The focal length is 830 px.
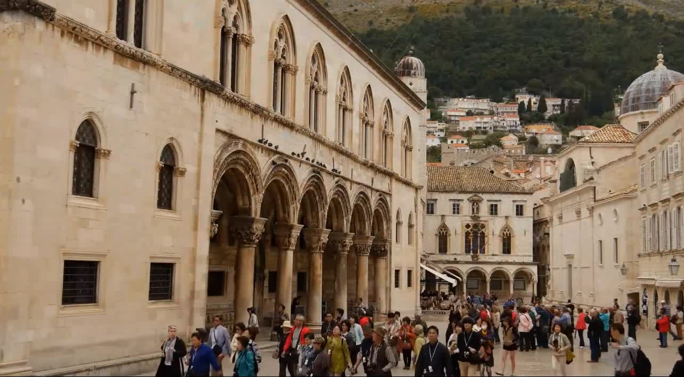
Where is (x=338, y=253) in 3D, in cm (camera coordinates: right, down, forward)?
(-16, 260, 3328)

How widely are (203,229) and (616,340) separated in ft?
35.0

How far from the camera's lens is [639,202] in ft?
137

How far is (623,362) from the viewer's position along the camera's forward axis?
13180mm

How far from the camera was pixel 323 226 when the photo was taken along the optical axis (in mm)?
29734

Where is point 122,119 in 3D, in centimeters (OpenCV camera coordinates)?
(-460, -145, 1741)

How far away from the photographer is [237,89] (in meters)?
23.5

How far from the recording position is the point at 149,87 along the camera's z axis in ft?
60.3

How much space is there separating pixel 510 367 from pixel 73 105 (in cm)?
1320

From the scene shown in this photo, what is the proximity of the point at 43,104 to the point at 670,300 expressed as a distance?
27289mm

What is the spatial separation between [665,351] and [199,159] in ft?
54.9

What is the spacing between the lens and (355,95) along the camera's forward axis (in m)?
34.4

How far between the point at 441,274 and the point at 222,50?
35213 mm

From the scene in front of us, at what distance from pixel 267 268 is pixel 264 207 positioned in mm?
2420

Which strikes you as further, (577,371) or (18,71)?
(577,371)

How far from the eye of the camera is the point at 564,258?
6012 cm

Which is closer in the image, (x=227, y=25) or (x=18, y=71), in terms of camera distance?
(x=18, y=71)

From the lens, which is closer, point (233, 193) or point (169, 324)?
point (169, 324)

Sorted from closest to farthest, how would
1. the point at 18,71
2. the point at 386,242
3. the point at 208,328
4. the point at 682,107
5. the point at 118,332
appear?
the point at 18,71 → the point at 118,332 → the point at 208,328 → the point at 682,107 → the point at 386,242

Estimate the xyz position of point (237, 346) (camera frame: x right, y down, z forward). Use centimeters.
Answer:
(-186, 281, 1473)

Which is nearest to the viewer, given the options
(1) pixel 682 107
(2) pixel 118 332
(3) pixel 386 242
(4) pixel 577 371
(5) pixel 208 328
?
(2) pixel 118 332

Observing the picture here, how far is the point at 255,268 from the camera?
30.7m

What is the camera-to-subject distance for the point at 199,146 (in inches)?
808
